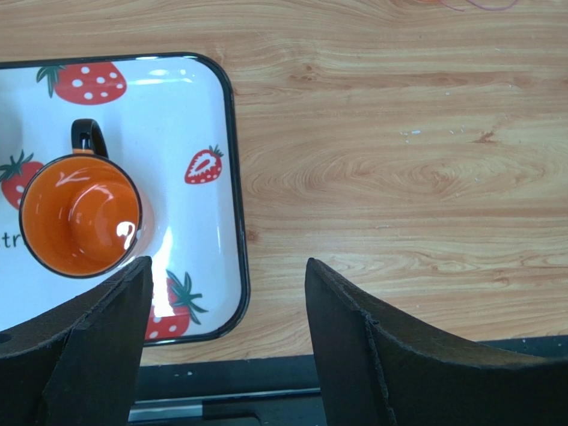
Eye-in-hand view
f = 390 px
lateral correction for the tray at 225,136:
left: 0.6 centimetres
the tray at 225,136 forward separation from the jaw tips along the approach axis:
21.8 centimetres
